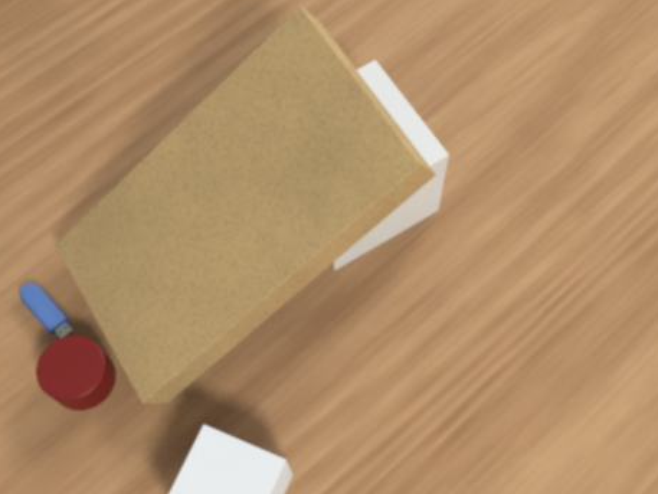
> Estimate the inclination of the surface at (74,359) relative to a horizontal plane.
0°.
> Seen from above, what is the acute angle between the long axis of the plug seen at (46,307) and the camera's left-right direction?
47°.
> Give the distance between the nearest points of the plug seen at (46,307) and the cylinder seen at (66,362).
0.8 centimetres.
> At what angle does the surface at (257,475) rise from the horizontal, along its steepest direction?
0°.
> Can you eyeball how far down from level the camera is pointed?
65°.
